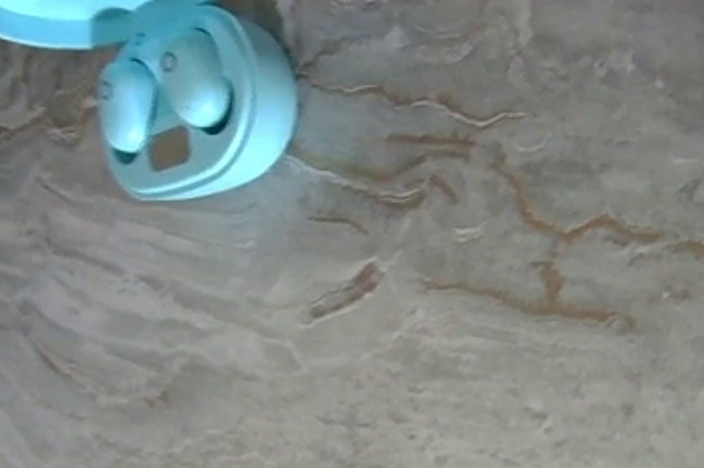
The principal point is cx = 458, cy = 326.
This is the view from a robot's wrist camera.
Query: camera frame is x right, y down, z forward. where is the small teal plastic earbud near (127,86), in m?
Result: (-0.078, -0.057, 0.182)
